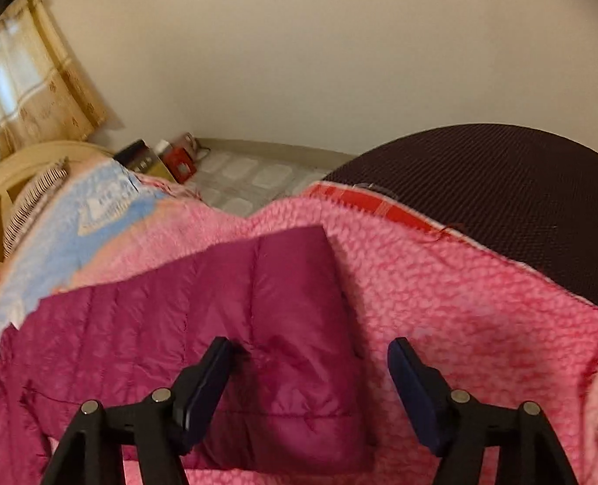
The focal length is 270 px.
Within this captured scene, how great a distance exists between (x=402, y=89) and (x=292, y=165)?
826 millimetres

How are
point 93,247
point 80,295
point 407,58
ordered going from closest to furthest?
point 80,295, point 93,247, point 407,58

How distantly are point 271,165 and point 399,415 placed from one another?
1485 mm

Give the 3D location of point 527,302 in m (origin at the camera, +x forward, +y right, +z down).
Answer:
(0.114, 0.137, 0.032)

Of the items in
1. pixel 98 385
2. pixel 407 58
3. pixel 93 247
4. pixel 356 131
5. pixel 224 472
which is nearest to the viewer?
pixel 224 472

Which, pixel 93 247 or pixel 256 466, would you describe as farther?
pixel 93 247

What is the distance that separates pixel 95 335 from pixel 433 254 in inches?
10.44

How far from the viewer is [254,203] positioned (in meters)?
1.302

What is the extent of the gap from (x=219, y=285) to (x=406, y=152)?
0.207 m

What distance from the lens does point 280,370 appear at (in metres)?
0.101

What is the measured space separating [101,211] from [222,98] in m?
1.100

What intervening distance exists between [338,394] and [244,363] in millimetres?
46

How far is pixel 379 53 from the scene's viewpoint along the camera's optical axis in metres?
0.603

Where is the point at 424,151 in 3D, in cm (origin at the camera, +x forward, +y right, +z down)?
(23.1, 12.1, -9.1)

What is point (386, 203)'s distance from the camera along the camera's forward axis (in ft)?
0.628

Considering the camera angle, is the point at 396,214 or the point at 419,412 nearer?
the point at 419,412

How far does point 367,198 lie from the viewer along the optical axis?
20.0cm

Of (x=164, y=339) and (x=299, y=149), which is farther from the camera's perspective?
(x=299, y=149)

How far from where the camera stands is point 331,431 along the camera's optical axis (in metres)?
0.080

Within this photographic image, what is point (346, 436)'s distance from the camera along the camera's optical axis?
78mm

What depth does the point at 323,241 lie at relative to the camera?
0.153m

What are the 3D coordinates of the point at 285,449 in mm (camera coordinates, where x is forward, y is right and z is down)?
(81, -6, 79)

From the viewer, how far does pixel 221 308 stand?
13.5cm
